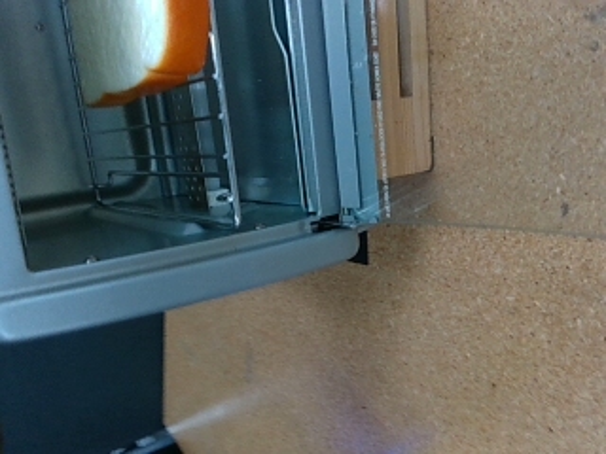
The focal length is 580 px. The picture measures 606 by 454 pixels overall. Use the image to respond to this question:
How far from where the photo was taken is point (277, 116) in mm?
324

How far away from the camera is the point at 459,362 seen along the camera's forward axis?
0.361 metres

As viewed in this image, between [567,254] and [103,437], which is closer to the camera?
[567,254]

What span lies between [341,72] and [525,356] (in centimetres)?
18.3

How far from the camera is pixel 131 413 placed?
2.620ft

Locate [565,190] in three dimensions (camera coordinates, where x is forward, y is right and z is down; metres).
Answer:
(0.283, 0.122, -0.017)

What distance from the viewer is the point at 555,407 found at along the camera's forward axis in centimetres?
31.2

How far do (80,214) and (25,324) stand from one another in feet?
0.695

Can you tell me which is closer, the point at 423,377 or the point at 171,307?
the point at 171,307

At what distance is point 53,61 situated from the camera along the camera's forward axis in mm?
435

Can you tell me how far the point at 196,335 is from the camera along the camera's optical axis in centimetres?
69.1

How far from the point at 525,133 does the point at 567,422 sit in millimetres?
154

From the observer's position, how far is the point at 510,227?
12.14 inches

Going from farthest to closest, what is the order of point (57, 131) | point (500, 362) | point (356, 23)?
1. point (57, 131)
2. point (500, 362)
3. point (356, 23)

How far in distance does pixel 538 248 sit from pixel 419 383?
0.141m

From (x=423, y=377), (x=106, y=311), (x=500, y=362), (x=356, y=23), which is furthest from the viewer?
(x=423, y=377)

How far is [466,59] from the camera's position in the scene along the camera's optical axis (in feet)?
1.028

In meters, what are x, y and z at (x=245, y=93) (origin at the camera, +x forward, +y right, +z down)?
(0.346, -0.040, -0.079)

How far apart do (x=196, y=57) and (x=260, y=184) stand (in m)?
0.113

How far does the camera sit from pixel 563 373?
0.304m

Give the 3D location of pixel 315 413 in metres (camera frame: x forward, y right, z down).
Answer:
(0.509, 0.002, 0.164)

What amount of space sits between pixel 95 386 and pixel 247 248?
0.578 meters

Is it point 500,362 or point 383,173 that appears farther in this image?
point 500,362
